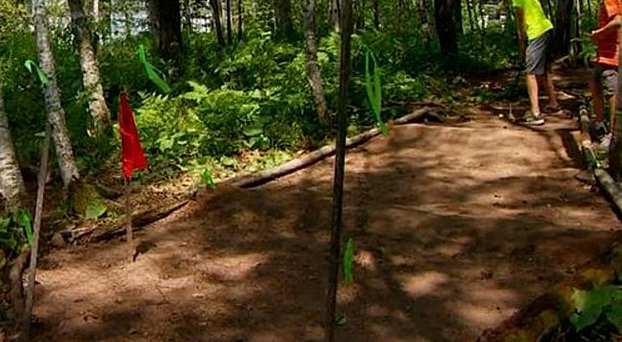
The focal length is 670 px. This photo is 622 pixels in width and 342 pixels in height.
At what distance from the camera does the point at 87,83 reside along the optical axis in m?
9.73

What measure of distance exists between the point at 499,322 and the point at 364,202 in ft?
9.03

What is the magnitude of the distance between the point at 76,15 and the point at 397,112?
15.8ft

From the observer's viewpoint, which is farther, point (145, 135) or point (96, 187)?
point (145, 135)

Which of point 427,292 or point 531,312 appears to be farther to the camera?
point 427,292

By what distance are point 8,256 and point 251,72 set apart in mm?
6049

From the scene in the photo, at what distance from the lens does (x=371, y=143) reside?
878cm

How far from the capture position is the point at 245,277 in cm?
502

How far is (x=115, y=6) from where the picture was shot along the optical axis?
120ft

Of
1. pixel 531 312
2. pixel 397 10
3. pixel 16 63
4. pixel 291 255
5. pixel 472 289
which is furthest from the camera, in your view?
pixel 397 10

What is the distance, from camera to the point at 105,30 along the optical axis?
18.6m

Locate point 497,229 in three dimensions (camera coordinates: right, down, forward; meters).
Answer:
(1.45, 0.45, 5.29)

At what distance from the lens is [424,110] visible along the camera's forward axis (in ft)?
32.9

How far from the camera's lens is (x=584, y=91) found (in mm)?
11018

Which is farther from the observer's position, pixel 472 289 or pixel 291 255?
pixel 291 255

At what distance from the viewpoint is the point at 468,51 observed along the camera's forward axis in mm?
14653

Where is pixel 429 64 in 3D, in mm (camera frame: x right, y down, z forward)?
(2278, -2061, 13104)

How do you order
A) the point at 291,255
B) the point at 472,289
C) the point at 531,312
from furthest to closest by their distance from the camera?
1. the point at 291,255
2. the point at 472,289
3. the point at 531,312

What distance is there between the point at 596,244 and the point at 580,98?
6.13m

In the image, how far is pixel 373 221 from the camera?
232 inches

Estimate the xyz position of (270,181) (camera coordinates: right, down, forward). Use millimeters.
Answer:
(-465, 119, 7592)

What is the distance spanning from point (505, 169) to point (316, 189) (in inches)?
82.8

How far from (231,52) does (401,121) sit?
425cm
